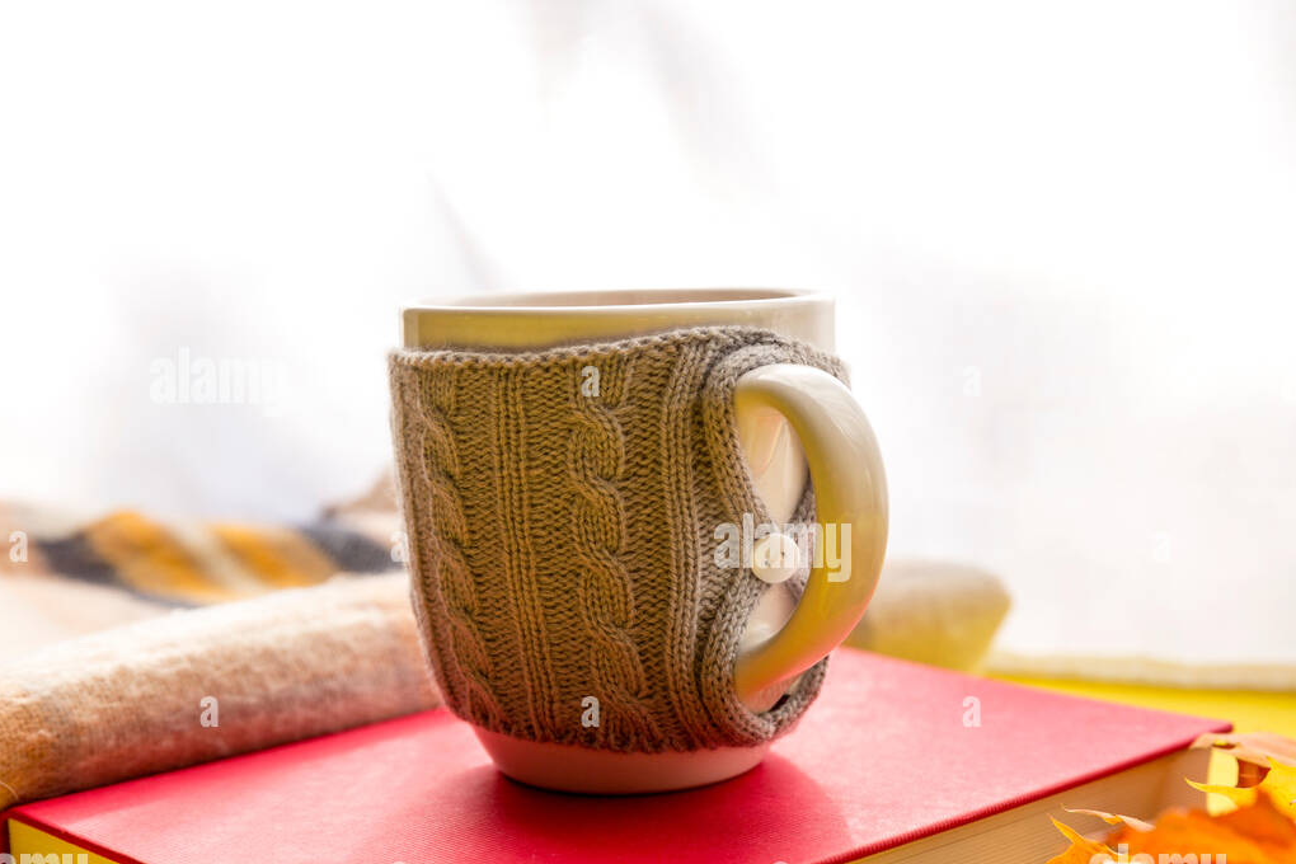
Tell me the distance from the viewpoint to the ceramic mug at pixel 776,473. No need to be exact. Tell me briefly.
Depth: 18 in.
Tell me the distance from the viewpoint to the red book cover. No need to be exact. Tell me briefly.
Depth: 18 in.
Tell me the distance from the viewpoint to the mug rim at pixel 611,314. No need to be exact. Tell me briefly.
Depth: 18 in.
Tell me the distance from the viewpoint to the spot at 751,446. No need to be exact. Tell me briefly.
Depth: 18 in.
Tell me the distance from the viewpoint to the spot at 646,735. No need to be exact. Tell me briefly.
Depth: 18 in.
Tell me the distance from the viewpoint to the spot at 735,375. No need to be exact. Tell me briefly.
Depth: 18 in.
